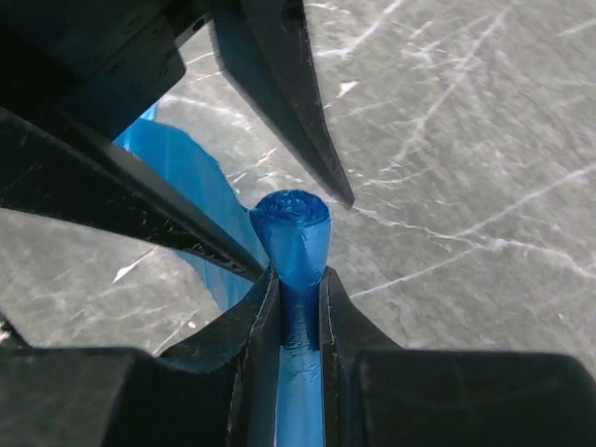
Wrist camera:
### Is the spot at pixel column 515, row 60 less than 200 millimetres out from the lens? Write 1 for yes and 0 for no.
0

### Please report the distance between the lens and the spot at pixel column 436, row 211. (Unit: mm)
425 millimetres

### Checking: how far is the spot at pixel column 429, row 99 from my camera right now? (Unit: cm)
43.3 centimetres

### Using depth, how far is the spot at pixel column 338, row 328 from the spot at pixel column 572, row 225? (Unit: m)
0.445 metres

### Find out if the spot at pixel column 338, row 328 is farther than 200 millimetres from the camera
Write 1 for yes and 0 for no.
0

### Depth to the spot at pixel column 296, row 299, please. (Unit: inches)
5.0 inches

